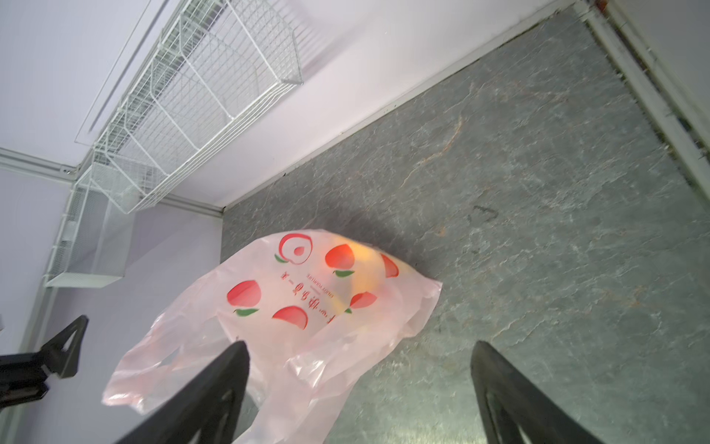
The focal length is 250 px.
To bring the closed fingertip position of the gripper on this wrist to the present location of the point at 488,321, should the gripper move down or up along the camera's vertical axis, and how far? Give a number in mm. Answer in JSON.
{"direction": "down", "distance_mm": 109}

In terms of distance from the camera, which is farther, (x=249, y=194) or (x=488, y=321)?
(x=249, y=194)

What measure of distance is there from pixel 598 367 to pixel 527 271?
131 millimetres

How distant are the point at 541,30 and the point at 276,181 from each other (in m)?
0.728

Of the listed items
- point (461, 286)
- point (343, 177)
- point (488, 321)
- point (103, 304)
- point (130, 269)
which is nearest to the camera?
point (488, 321)

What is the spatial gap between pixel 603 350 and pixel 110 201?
101.8cm

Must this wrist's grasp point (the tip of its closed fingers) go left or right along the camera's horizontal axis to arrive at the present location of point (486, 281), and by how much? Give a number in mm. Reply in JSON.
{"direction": "right", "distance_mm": 212}

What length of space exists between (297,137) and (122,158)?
44.1 cm

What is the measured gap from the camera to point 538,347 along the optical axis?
0.357 m

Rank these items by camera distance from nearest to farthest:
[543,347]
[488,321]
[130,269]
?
1. [543,347]
2. [488,321]
3. [130,269]

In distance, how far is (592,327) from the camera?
1.084 feet

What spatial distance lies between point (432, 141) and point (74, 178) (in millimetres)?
934

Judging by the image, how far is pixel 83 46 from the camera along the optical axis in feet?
1.396

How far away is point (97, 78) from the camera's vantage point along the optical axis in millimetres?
472

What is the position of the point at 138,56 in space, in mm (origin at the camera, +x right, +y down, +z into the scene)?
(-396, -266, 447)

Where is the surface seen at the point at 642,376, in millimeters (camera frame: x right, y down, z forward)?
(340, 182, 298)

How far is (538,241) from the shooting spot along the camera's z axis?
38.4cm

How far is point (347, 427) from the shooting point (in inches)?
19.38

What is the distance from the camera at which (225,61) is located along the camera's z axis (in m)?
0.486

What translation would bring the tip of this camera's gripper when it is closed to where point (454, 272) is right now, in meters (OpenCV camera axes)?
(0.171, 0.044, 0.348)

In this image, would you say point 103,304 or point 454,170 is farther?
point 103,304

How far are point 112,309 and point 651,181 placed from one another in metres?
1.178

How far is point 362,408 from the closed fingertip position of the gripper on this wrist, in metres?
0.492

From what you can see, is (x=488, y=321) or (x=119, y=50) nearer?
(x=488, y=321)

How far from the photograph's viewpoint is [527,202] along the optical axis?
0.404 m

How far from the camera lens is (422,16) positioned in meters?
0.460

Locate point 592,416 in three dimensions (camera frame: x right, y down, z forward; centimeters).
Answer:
(29.5, 23.8, 31.3)
